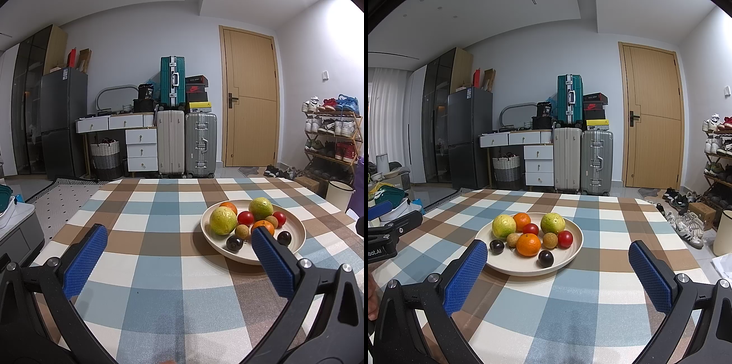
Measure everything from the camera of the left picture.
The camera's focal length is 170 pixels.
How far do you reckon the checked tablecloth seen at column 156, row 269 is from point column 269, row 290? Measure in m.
That's roughly 0.16 meters.

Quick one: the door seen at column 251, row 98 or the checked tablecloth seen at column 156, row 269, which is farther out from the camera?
the door

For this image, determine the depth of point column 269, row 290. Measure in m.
Point column 269, row 290 sits about 0.17 meters away.

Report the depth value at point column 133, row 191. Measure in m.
Close to 0.48 meters.

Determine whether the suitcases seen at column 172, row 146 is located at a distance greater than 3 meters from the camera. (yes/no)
No

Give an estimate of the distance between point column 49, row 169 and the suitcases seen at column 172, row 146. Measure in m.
1.68 meters or so.

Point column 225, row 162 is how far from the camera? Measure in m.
2.41 meters from the camera.

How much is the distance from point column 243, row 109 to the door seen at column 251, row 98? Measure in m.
Roughly 0.21 meters in a straight line.

